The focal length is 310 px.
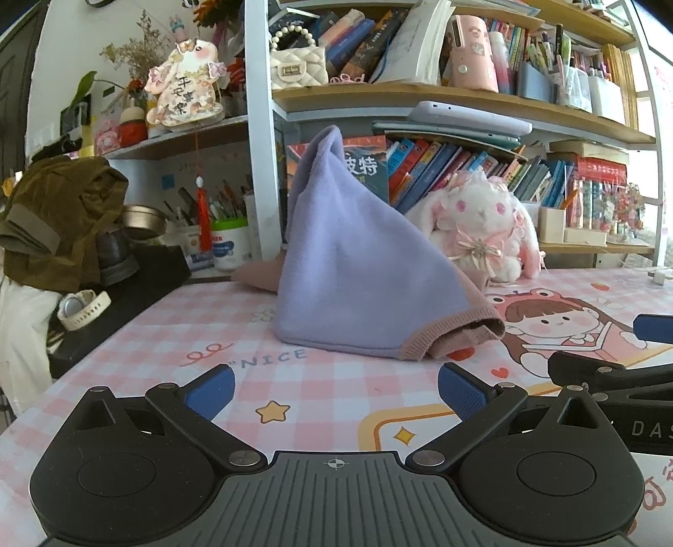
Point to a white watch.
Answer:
(82,309)

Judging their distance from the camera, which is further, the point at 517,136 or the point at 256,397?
the point at 517,136

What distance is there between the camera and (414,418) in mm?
204

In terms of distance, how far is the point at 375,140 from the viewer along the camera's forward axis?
18.01 inches

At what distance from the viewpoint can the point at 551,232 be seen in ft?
1.75

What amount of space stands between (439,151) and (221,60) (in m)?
0.48

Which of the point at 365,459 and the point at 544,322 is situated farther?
the point at 544,322

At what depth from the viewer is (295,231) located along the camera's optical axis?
0.33 m

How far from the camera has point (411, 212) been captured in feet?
1.65

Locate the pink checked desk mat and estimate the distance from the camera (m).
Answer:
(168, 336), 0.346 m

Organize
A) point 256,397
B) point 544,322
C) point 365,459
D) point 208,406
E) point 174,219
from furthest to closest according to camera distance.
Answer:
1. point 174,219
2. point 544,322
3. point 256,397
4. point 208,406
5. point 365,459

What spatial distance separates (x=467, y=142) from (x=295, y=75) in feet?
1.09

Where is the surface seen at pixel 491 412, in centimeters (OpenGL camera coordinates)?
(4.3, -3.4, -7.7)

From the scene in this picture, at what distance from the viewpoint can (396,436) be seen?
189 millimetres

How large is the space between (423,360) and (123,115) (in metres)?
0.74

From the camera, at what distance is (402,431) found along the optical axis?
7.61 inches

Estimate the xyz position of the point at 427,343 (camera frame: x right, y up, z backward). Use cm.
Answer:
(7.8, -4.6, -26.1)

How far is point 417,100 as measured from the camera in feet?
1.59

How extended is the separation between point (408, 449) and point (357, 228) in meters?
0.26

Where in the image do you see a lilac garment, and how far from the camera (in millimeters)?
[358, 269], 343 millimeters
